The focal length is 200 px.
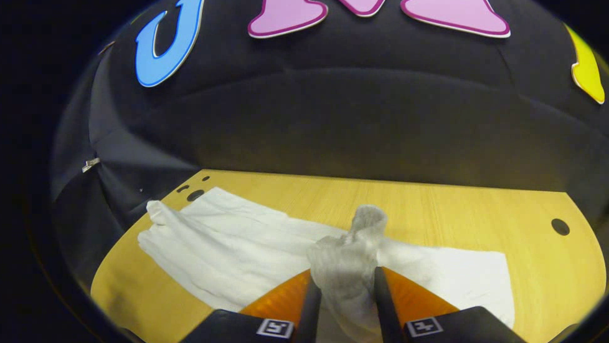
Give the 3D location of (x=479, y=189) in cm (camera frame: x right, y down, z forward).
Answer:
(35.9, 3.6, 29.3)

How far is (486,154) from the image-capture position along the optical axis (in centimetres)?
23.9

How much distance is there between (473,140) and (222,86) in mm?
469

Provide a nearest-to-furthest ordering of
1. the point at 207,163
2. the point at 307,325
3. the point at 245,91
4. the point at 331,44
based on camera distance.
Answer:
1. the point at 307,325
2. the point at 331,44
3. the point at 245,91
4. the point at 207,163

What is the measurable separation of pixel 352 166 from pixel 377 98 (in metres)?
0.17

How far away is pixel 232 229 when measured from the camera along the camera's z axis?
34.7 centimetres

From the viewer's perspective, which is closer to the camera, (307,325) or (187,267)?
(307,325)

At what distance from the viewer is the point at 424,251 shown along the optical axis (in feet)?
0.62

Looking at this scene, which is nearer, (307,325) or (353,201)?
(307,325)

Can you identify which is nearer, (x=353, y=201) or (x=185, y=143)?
(x=353, y=201)

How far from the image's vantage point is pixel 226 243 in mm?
308

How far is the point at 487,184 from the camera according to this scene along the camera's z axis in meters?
0.28

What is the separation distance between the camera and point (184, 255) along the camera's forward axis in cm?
28.6

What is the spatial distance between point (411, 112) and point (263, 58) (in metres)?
0.25

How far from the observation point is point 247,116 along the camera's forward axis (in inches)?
15.10

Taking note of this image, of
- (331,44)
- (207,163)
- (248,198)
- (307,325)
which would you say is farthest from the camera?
(207,163)

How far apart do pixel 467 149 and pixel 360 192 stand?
0.753 ft

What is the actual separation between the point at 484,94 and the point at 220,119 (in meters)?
0.51

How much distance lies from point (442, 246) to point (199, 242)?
1.320 feet

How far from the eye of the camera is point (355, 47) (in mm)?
215

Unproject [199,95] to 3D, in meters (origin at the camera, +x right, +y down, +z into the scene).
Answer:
(-0.246, -0.195, 0.378)

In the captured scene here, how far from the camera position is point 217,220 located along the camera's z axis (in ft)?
1.25

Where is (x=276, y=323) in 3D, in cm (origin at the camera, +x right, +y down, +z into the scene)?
(-1.7, 7.4, 6.3)
